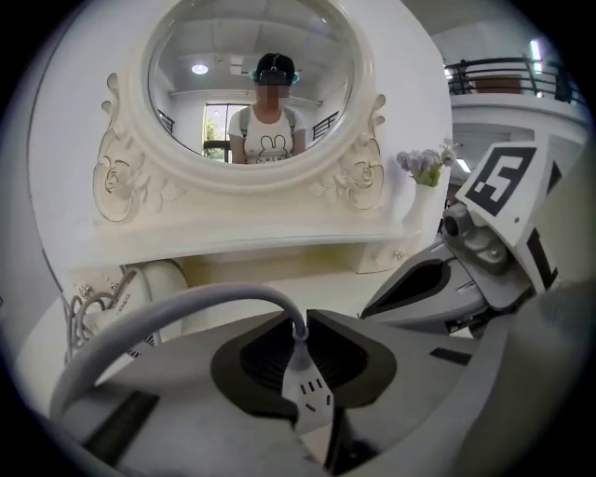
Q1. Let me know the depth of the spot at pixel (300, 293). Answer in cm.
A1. Roughly 21.2 cm.

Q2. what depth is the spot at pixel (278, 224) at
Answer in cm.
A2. Somewhere near 24.7 cm.

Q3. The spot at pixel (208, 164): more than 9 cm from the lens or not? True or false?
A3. True

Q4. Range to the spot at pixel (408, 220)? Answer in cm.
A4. 34.5 cm, roughly.

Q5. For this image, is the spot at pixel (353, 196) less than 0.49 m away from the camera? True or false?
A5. True

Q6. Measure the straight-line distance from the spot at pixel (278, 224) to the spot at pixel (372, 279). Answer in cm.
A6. Looks like 21.1 cm.

